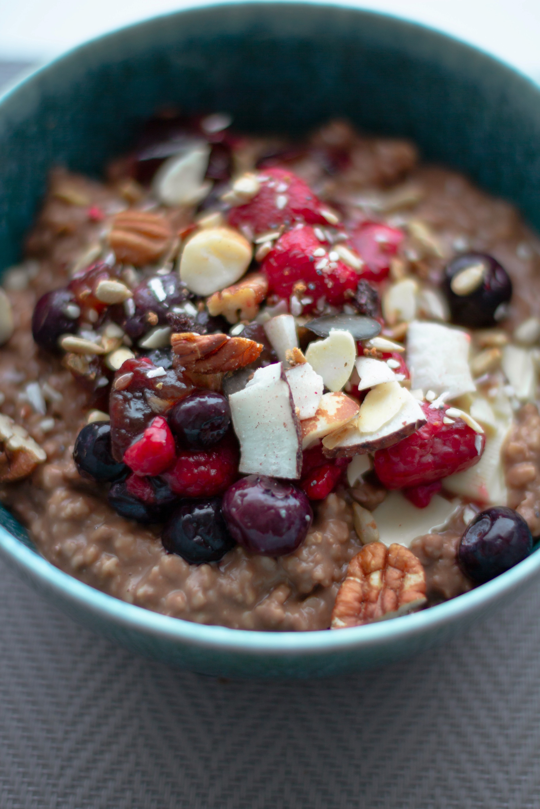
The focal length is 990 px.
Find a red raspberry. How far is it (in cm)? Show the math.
Location: (429, 452)
Opposite edges: (377, 474), (477, 433)
Size in pixels = √((477 − 377)² + (474 − 433)²) = 108 px
True size ≈ 1.9 cm
Depth = focal length × true size ÷ size in pixels = 990 × 1.9 ÷ 108 = 17.4 cm
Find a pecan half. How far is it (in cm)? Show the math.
Location: (380, 586)
Opposite edges: (331, 623), (418, 560)
Size in pixels = √((418 − 331)² + (623 − 560)²) = 107 px
True size ≈ 1.8 cm
Depth = focal length × true size ÷ size in pixels = 990 × 1.8 ÷ 107 = 16.7 cm
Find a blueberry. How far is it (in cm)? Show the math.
Location: (266, 515)
Opposite edges: (223, 495), (307, 532)
Size in pixels = √((307 − 223)² + (532 − 495)²) = 92 px
True size ≈ 1.5 cm
Depth = focal length × true size ÷ size in pixels = 990 × 1.5 ÷ 92 = 16.1 cm
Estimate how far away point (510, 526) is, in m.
0.170
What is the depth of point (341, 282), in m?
0.183
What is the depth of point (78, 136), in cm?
21.9
